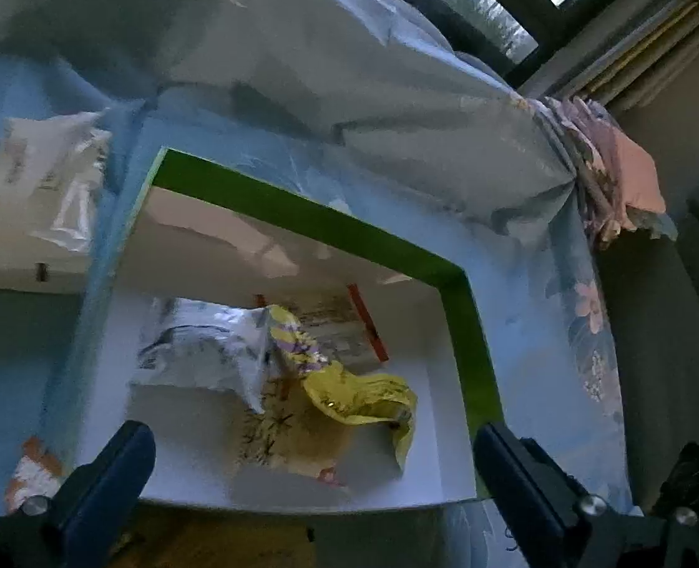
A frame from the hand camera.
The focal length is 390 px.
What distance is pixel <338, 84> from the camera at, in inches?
17.4 in.
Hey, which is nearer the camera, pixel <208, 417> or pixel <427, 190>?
Pixel <208, 417>.
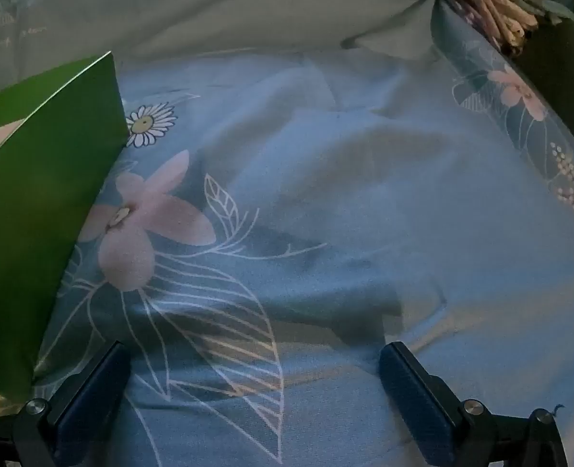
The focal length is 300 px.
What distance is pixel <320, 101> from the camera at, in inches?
9.3 in.
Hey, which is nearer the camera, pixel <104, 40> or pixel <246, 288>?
Pixel <246, 288>.
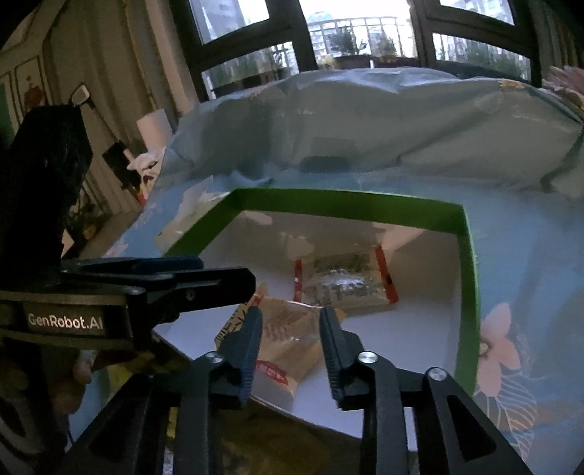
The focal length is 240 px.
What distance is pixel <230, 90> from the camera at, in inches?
44.9 in.
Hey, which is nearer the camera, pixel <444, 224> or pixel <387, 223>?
Pixel <444, 224>.
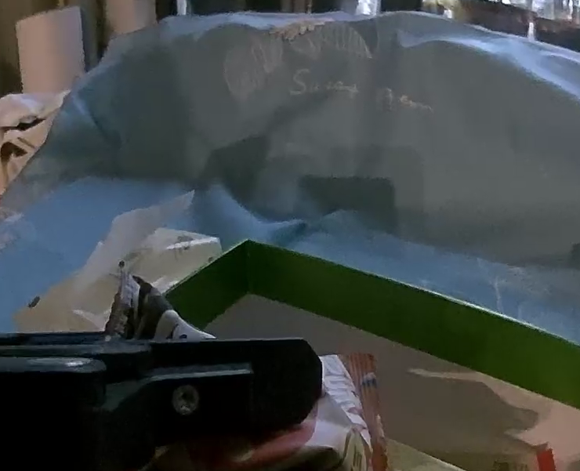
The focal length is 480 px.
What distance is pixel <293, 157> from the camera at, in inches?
19.7 in.
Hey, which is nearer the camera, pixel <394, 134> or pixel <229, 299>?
Pixel <229, 299>.
